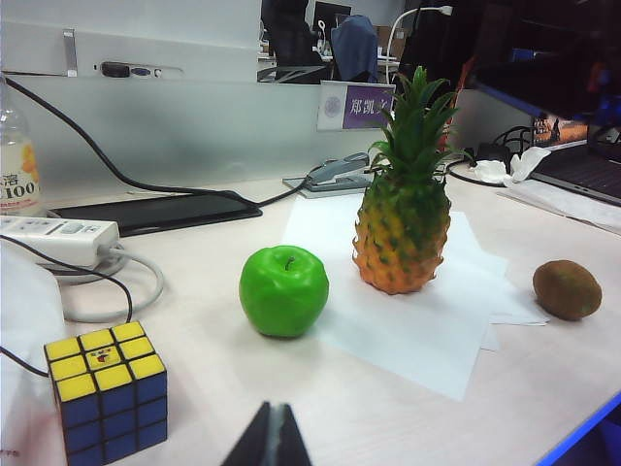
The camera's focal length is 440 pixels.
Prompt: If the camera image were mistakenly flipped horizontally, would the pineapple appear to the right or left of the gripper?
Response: left

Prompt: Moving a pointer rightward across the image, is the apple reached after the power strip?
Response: yes

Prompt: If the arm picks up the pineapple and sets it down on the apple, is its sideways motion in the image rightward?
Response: no

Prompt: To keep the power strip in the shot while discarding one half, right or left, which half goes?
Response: right

